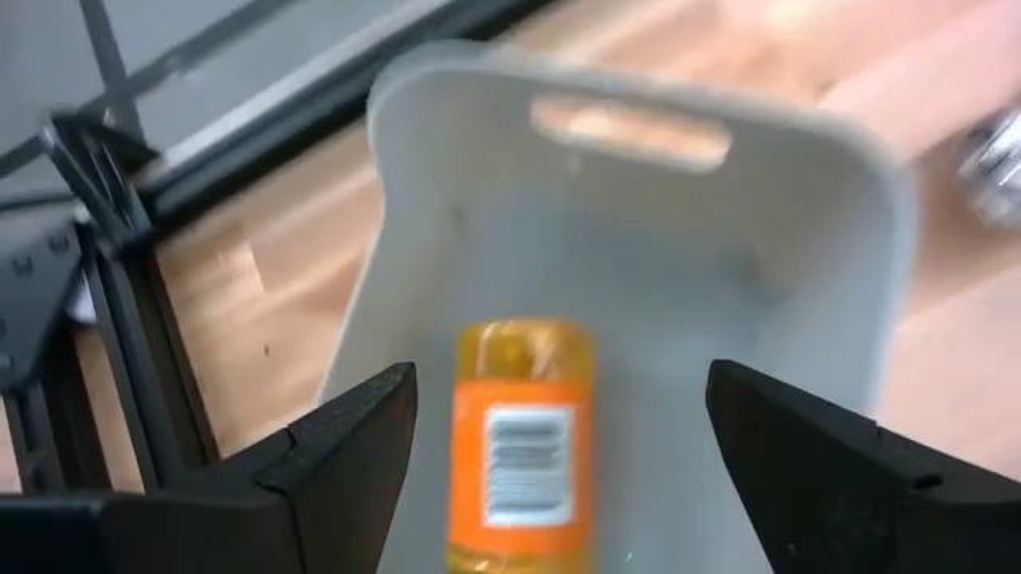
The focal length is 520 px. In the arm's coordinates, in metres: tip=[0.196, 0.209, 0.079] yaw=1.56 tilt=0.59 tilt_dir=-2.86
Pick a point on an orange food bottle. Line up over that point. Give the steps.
Orange food bottle: at (525, 447)
Spot straight below the gripper: (577, 387)
Offset right in the image ≈ -0.015 m
Offset up in the image ≈ -0.017 m
Image right, in the arm's axes = (cos(yaw), sin(yaw)) = (cos(1.56), sin(1.56)) = (0.011, 1.000)
Image up, in the arm's axes = (-sin(yaw), cos(yaw)) = (-1.000, 0.011)
Move = offset right × image right + offset up × image up = -0.015 × (0.011, 1.000) + (-0.017) × (-1.000, 0.011) = (0.017, -0.015) m
Goal = tip + move = (0.196, 0.209) + (0.017, -0.015) = (0.213, 0.194) m
Distance to move = √(0.017² + (-0.015)²) = 0.023 m
Already lined up (within 0.02 m)? 0.023 ≥ 0.02, so no
